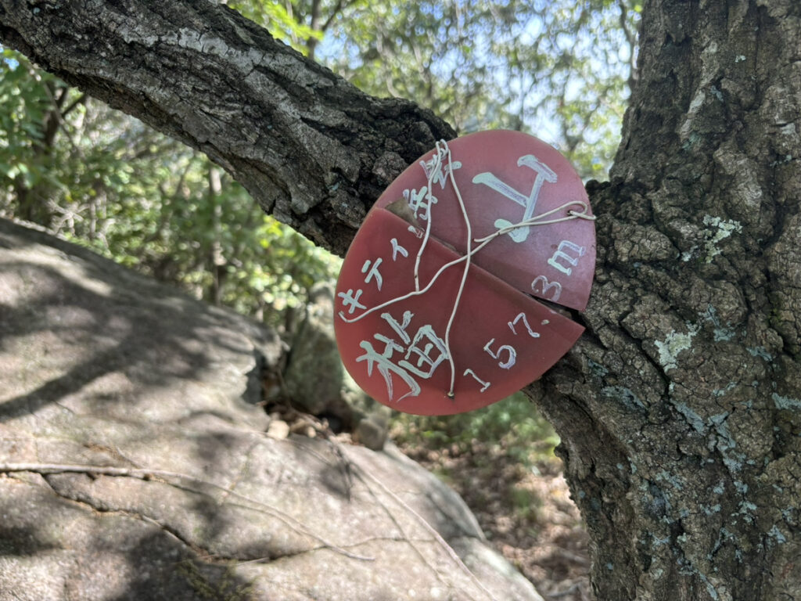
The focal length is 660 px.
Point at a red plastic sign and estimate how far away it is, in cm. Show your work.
Pixel: (467, 275)
Edges: (380, 400), (554, 150)
Size in the image = √((554 − 380)² + (400 − 150)²) = 305 px
Physical size ≈ 17.0 cm
Depth = focal length × physical size / size in the image = 660 × 17.0 / 305 = 36.8 cm
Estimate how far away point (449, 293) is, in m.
0.36
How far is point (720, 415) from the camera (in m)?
0.35
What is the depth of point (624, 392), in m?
0.36
